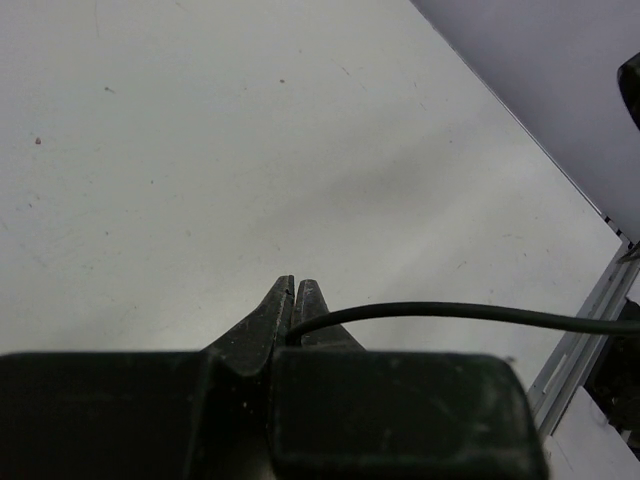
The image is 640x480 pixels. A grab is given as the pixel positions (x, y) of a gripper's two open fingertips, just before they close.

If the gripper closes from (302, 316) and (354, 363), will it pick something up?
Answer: Yes

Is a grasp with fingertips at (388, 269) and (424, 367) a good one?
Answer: No

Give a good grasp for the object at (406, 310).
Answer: [[330, 262], [378, 385]]

